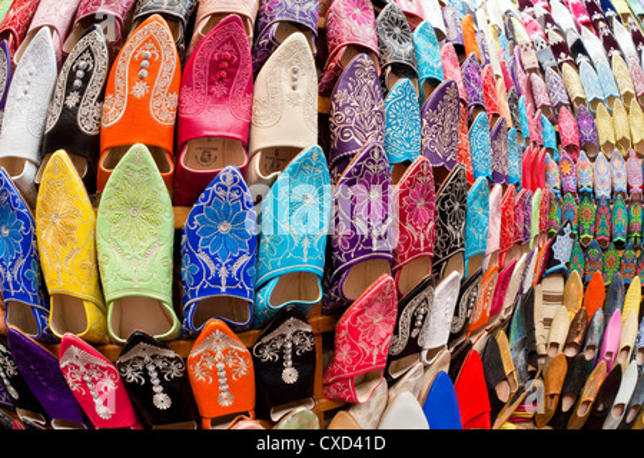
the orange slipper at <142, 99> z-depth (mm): 951
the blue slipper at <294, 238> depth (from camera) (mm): 977
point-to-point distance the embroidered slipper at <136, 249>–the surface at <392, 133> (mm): 365
